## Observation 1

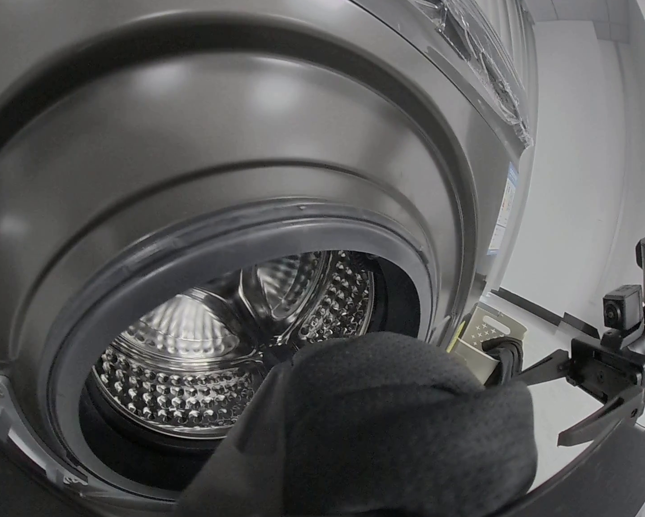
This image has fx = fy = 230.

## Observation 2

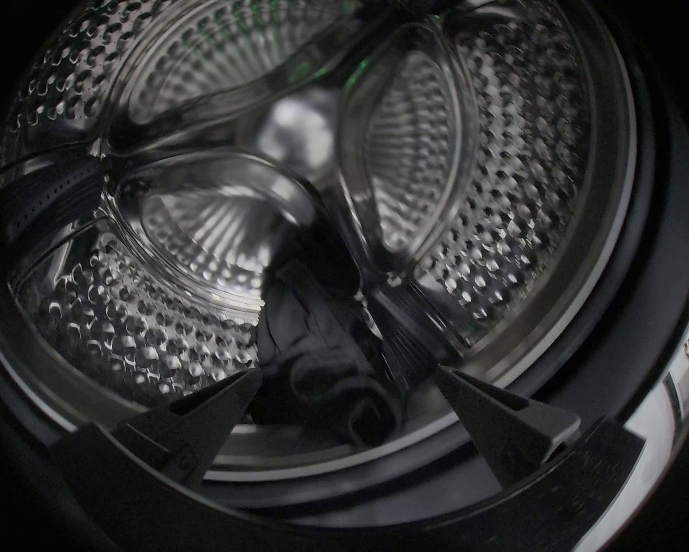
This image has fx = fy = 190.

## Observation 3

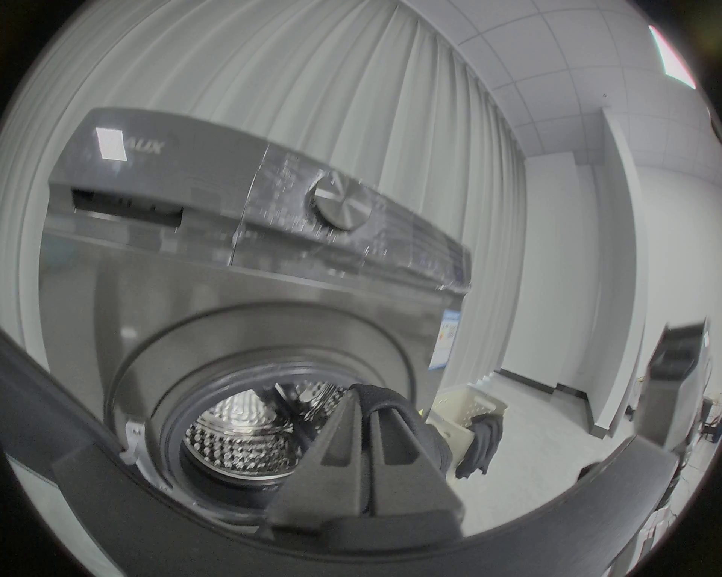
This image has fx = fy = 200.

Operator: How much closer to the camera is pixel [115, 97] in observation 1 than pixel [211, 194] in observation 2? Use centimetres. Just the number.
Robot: 13.2
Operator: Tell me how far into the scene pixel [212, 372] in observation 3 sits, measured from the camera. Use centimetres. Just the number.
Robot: 14.9
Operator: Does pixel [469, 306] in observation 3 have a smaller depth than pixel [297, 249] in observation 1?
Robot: No.
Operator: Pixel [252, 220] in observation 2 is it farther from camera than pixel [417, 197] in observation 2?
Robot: No.
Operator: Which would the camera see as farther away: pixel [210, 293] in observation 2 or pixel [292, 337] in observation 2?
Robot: pixel [210, 293] in observation 2
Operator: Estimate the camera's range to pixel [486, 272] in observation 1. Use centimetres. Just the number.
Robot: 28.4
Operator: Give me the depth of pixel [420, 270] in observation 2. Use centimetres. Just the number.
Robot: 29.7
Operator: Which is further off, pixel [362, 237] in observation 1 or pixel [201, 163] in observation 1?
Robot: pixel [362, 237] in observation 1
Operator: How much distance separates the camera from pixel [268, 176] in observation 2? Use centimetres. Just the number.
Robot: 18.4
